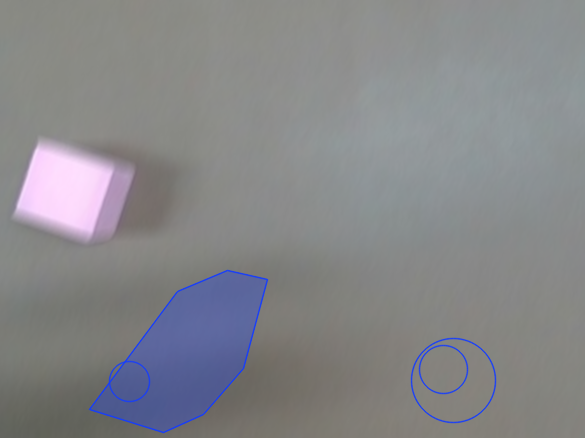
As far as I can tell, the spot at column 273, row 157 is 57.8 cm from the camera.
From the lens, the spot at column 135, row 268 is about 58.8 cm away.
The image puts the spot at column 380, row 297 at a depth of 57.6 cm.
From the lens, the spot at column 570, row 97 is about 56.0 cm away.
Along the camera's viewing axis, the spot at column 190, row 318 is 58.7 cm out.
